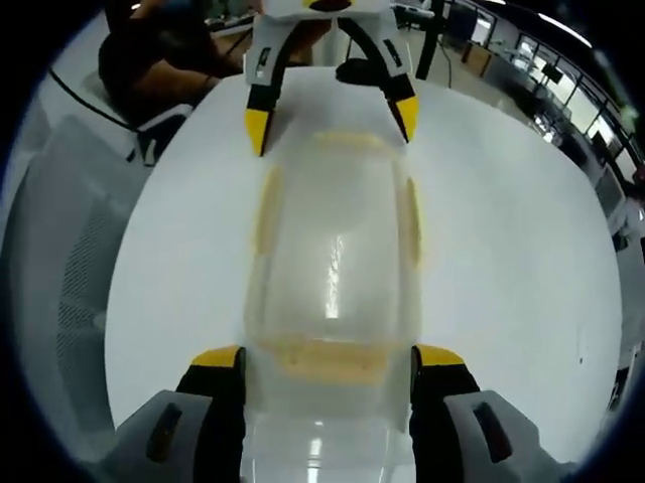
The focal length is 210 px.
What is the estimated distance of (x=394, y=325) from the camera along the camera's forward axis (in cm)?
12.8

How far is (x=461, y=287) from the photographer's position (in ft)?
0.45

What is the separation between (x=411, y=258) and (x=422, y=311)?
0.04 meters

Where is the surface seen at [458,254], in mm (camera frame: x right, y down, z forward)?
(105, 5, 148)

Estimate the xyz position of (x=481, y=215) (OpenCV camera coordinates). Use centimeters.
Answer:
(14.8, -3.1, 16.3)

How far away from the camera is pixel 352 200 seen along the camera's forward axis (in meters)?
0.16

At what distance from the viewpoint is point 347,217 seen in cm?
15.7

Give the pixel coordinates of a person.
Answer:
(151, 60)

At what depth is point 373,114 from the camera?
214mm

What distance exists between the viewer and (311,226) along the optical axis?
15.4 cm

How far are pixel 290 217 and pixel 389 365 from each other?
125 mm

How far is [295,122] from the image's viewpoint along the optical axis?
204mm

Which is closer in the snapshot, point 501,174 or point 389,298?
point 389,298

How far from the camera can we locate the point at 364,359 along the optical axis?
11.9 cm

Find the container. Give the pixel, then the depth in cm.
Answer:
(333, 252), 14.7 cm

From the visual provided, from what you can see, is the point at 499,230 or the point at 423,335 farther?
the point at 499,230

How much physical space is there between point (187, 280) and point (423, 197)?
0.670 ft

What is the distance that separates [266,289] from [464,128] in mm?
319

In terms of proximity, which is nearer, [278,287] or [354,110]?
[278,287]

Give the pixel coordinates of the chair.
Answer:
(60, 252)
